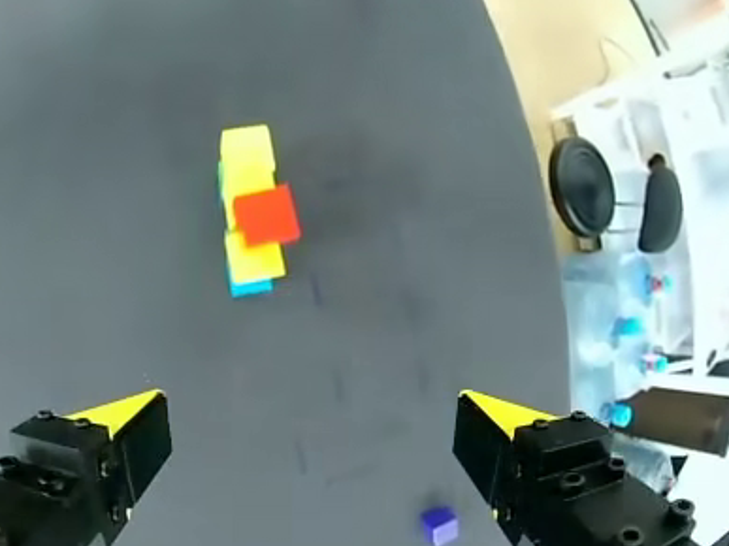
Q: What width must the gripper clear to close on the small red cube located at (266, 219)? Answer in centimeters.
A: 3.2 centimeters.
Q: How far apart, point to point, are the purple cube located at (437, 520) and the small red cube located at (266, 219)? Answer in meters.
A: 0.348 meters.
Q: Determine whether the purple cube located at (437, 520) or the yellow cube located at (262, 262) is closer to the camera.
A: The yellow cube.
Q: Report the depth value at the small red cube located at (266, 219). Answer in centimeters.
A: 21.0 centimeters.
